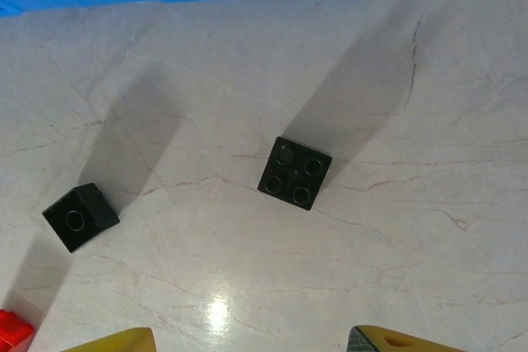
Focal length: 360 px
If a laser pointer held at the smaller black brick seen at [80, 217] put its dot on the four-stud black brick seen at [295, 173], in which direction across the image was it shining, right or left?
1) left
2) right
2
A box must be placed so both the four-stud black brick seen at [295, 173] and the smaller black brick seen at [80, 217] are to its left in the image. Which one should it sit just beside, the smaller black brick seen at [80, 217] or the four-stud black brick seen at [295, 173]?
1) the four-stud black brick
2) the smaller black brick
1
